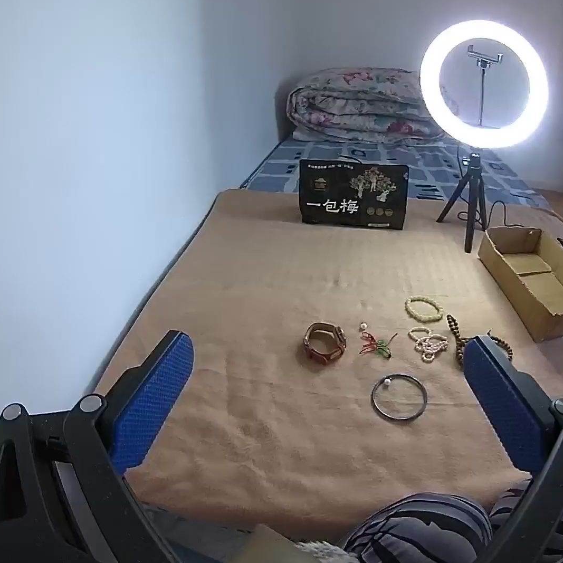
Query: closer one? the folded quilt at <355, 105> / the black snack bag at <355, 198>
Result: the black snack bag
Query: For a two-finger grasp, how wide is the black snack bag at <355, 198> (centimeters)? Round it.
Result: 14 cm
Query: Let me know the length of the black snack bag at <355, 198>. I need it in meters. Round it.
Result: 0.24 m
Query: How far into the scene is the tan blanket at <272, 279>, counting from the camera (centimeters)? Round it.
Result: 57 cm
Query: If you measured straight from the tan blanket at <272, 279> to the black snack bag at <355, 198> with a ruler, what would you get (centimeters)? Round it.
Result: 26 cm
